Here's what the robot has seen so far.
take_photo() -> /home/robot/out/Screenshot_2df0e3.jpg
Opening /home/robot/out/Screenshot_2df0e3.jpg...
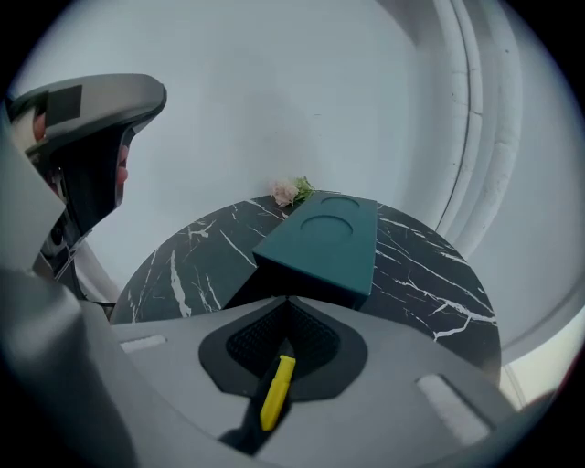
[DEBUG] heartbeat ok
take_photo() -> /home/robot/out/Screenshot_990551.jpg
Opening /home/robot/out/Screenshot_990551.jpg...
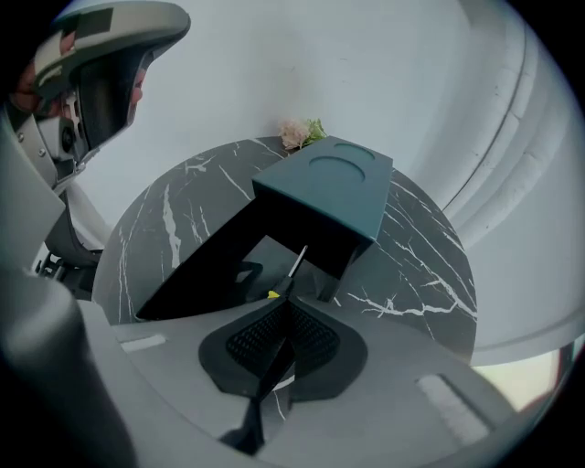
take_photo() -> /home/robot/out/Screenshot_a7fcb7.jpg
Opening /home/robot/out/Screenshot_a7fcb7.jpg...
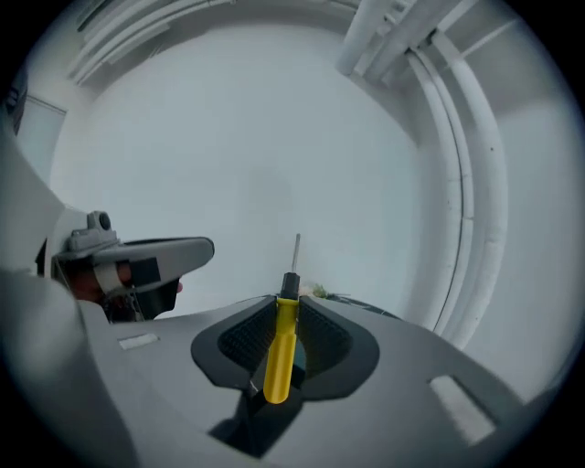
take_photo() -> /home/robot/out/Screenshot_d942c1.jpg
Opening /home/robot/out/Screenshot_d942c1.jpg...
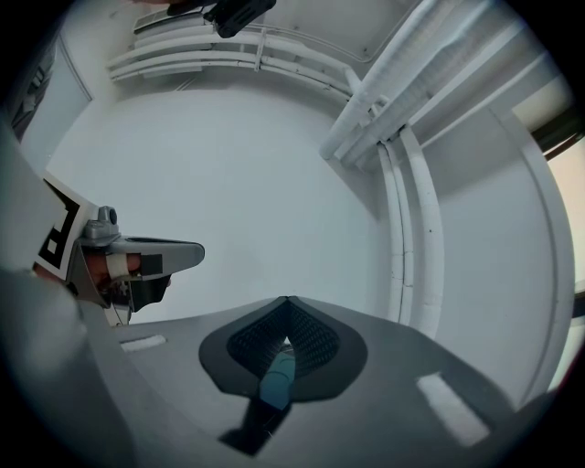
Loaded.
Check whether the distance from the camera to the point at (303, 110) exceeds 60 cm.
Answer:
Yes
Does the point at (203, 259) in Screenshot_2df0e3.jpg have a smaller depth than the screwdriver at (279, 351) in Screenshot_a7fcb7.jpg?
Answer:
No
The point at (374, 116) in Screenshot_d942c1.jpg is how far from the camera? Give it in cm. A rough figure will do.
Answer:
62 cm
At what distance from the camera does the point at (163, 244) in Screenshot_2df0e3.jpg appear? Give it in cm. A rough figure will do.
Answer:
32 cm
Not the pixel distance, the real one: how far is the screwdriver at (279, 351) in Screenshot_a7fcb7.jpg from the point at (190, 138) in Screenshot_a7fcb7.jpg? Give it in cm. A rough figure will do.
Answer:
81 cm
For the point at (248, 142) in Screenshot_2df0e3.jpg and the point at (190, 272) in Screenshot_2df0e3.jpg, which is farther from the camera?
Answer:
The point at (248, 142) in Screenshot_2df0e3.jpg
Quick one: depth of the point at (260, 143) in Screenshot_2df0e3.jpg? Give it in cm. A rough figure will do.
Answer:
42 cm
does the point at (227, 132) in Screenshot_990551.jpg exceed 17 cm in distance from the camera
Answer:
Yes
